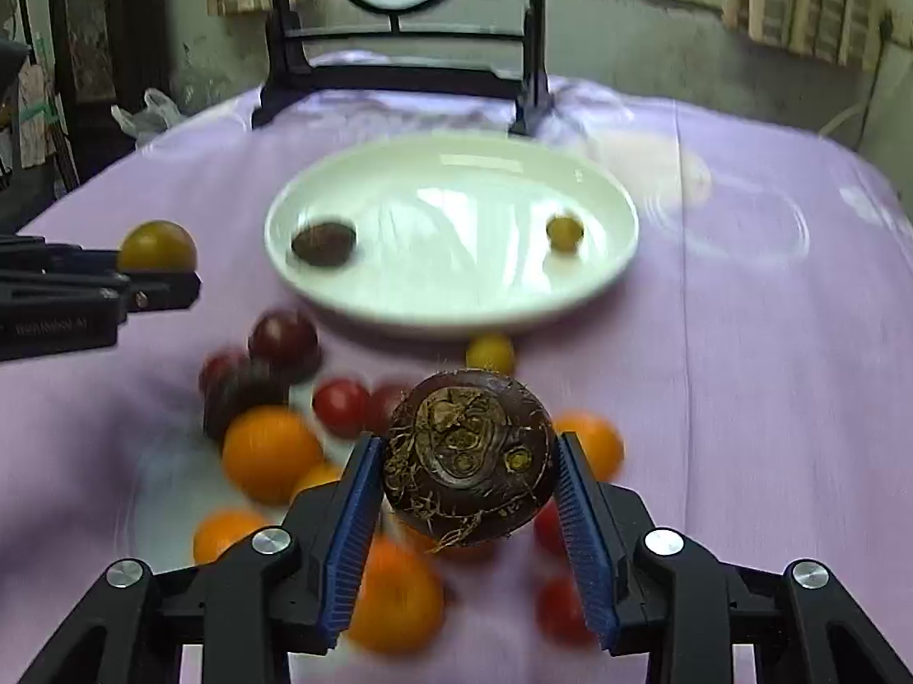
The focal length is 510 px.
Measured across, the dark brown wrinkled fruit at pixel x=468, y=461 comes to 3.7 cm.
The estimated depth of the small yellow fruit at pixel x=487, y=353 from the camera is 25.4 cm.
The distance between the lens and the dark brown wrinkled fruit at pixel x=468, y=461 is 10.5 cm.
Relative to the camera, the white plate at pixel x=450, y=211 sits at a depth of 38.3 cm.
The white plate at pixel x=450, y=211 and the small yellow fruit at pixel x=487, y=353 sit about 16.5 cm from each other.
